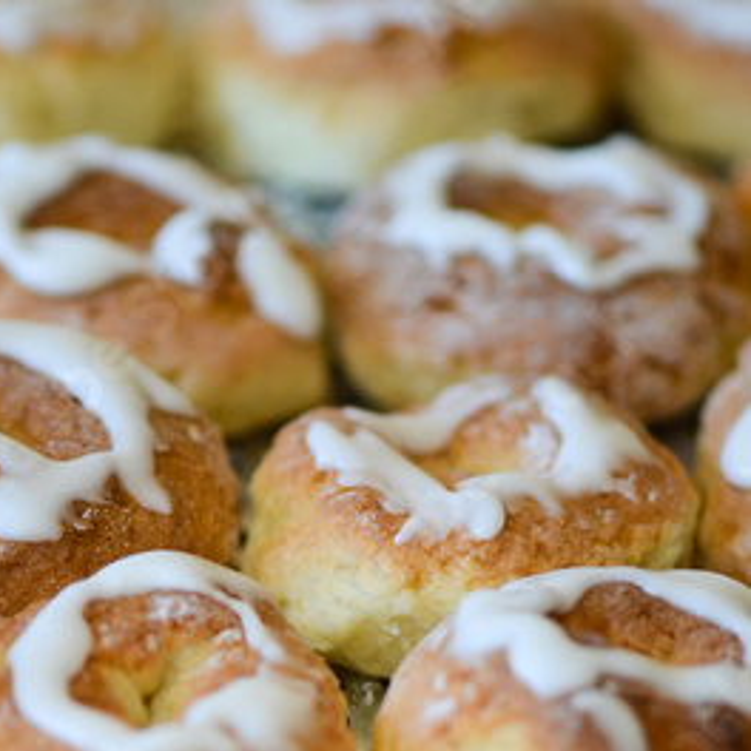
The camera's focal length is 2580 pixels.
When you look at this picture and think about how far things are from the camera, which would you say is nearer, the spot at pixel (x=35, y=305) or the spot at pixel (x=465, y=675)?
[A] the spot at pixel (x=465, y=675)
[B] the spot at pixel (x=35, y=305)
[A] the spot at pixel (x=465, y=675)

depth from camera for the baked bun located at (x=456, y=507)
[A] 37.3 inches
[B] 81.6 inches
[C] 17.1 inches
[D] 178.3 inches
[C] 17.1 inches

Camera-to-spot at pixel (x=527, y=422) range?
[A] 10.9 inches
[B] 6.6 inches
[C] 17.9 inches
[D] 29.5 inches
[C] 17.9 inches

What's the z-distance of the spot at pixel (x=339, y=456) from the camera?
[A] 37.5 inches
[B] 17.4 inches
[B] 17.4 inches

